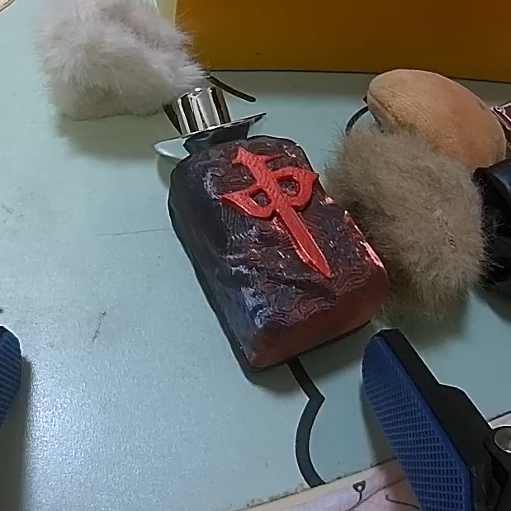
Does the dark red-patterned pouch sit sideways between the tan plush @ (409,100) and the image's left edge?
yes

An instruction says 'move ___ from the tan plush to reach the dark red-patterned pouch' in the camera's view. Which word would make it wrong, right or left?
right

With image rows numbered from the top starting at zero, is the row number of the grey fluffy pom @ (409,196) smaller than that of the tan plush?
no

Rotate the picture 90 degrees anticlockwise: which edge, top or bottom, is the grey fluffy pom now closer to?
top

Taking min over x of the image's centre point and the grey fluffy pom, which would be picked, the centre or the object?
the centre

